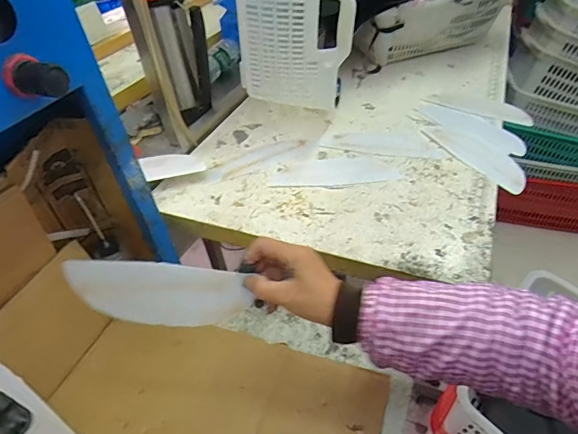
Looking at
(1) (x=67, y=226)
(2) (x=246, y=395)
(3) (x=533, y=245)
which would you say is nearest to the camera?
(2) (x=246, y=395)

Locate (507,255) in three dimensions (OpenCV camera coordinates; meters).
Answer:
(0.788, 0.139, 1.449)

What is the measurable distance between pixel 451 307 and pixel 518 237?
4.204 ft

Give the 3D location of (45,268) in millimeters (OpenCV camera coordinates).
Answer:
(-294, 62, 525)

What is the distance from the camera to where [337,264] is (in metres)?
0.577

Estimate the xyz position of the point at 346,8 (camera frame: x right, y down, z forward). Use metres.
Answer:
(0.093, -0.331, 0.650)

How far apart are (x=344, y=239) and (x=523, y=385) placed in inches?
11.22

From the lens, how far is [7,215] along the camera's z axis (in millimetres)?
468

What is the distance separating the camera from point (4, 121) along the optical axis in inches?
14.57

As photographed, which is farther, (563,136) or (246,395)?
(563,136)

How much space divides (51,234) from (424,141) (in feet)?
2.026

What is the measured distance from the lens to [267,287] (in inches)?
16.56

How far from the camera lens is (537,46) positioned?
124.8 centimetres

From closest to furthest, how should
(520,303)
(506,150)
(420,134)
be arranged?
(520,303) → (506,150) → (420,134)

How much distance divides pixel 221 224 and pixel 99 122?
0.760 ft

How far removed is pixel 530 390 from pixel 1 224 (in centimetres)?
55.5

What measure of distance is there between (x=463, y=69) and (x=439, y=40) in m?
0.098

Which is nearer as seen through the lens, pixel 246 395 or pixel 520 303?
pixel 520 303

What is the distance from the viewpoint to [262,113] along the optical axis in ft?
2.913

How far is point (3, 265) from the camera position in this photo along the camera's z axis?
1.552 feet

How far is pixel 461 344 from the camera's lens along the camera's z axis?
0.378m

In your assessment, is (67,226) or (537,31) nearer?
(67,226)

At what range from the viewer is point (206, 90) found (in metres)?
0.869
